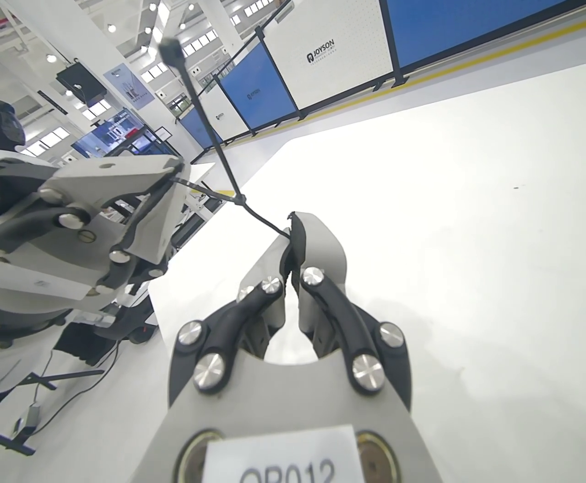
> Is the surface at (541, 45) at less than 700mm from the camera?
no
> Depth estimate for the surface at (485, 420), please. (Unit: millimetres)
approximately 122mm
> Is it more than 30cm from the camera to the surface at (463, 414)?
no
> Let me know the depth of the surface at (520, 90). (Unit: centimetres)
approximately 27.8cm
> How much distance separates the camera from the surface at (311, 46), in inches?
approximately 79.2in
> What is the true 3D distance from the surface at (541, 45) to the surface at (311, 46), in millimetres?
approximately 1726mm
